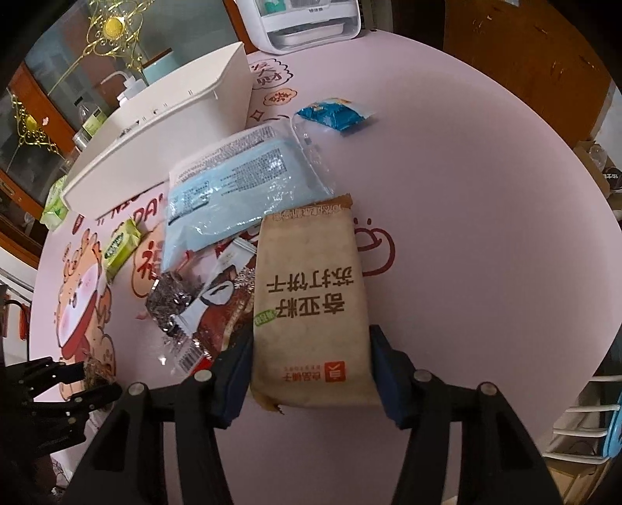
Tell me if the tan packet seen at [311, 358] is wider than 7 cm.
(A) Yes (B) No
(B)
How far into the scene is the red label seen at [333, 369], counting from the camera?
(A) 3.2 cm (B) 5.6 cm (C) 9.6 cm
(C)
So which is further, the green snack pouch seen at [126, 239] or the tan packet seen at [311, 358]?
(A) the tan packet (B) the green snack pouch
(B)
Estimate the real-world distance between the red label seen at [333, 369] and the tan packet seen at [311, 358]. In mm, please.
11 mm
